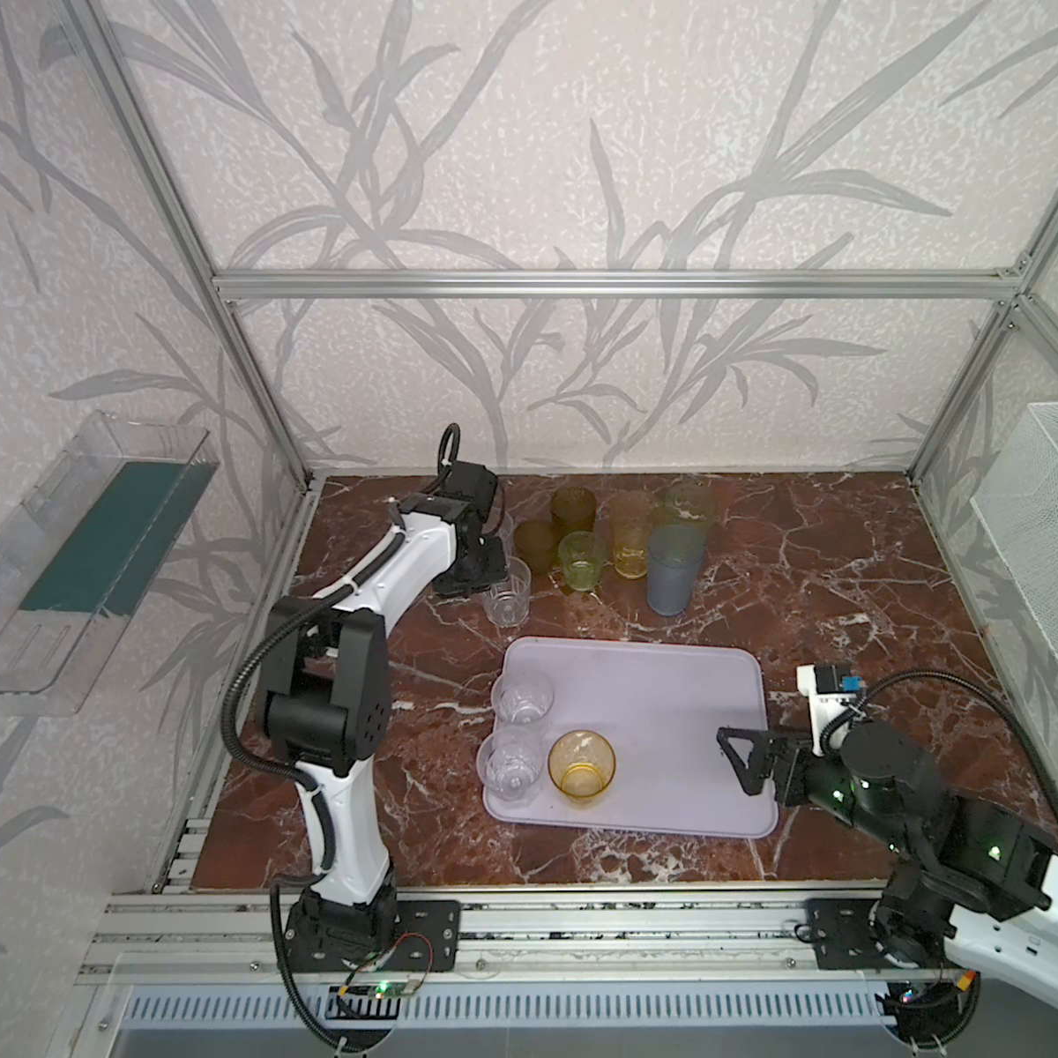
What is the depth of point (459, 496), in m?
0.784
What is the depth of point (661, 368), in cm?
112.1
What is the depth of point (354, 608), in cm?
54.0
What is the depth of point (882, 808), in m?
0.566
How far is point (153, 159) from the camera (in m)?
0.816
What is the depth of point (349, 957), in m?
0.684
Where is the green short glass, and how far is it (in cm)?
(583, 553), 107.2 cm
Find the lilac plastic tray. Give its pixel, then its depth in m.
(659, 705), 0.967 m
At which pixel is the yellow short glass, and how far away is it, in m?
(583, 763), 0.869 m
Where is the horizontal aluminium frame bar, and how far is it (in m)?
(966, 286), 0.969 m
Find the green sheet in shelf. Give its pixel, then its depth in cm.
(123, 547), 64.9 cm
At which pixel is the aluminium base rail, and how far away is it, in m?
(137, 935), 0.766 m
